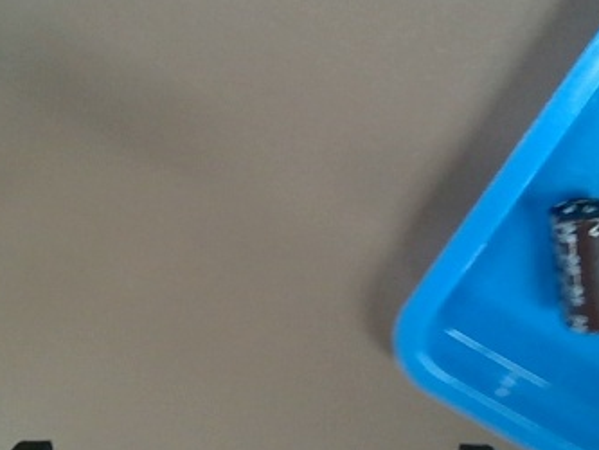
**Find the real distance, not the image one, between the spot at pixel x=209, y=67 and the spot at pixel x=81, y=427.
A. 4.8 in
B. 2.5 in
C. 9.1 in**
C

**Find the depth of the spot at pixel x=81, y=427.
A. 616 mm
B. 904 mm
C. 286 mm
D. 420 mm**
D

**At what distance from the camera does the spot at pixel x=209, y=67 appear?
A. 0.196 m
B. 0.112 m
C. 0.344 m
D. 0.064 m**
C

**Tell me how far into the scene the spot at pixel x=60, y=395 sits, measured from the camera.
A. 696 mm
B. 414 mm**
B

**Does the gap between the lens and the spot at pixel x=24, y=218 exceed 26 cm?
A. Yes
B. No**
A

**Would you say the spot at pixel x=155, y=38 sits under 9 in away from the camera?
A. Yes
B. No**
B

